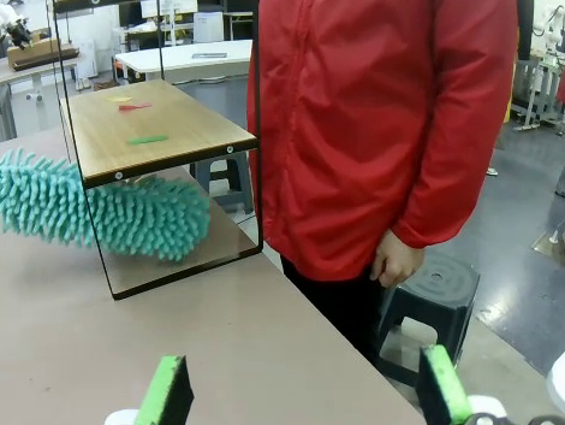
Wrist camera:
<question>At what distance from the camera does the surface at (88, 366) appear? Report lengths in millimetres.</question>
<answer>400 mm</answer>
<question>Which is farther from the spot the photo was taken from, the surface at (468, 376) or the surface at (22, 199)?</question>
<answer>the surface at (468, 376)</answer>
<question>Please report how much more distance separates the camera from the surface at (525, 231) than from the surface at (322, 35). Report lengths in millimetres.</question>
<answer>1803 mm</answer>
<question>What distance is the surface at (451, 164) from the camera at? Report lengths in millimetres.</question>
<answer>486 mm</answer>
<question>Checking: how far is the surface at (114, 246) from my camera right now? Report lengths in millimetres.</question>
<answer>506 mm</answer>
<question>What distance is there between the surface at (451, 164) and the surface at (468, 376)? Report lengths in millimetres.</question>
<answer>1210 mm</answer>
